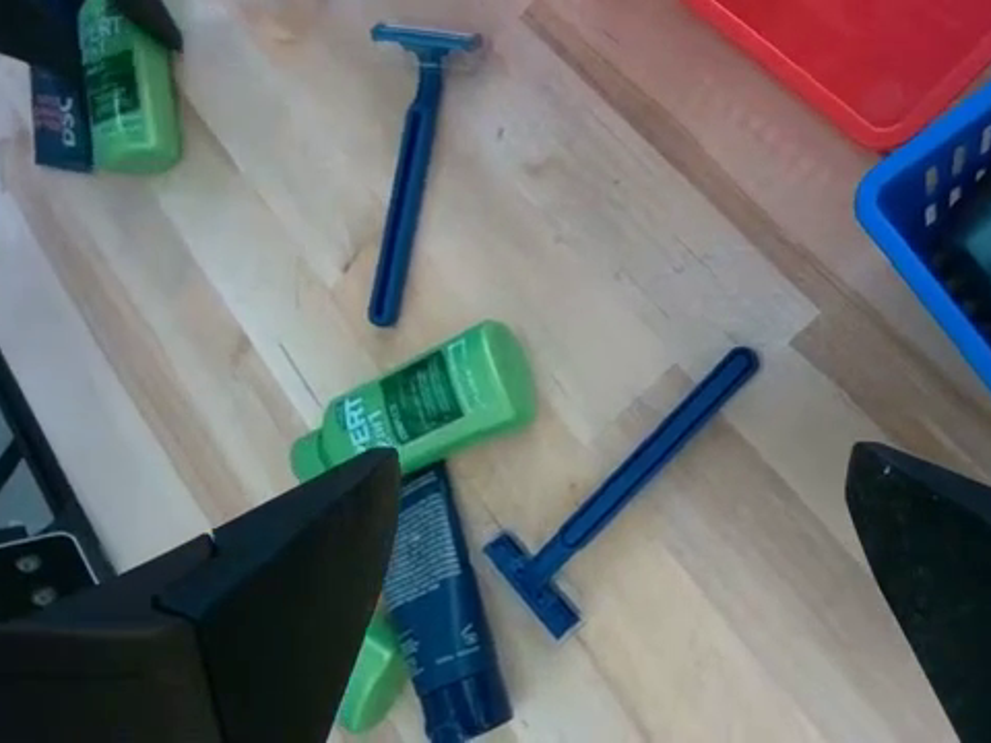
Q1. For alignment with the dark blue tube near (430, 601), what lateral step should the arm take, in centimeters?
A1. Left by 6.1 cm.

Q2. For the hand to aim right at the dark blue tube near (430, 601), up or down according to its camera?
A2. Down.

Q3. What is the projected distance from the fingertips to the dark blue tube near (430, 601) along the approach direction, in centimeters?
A3. Around 9.4 cm.

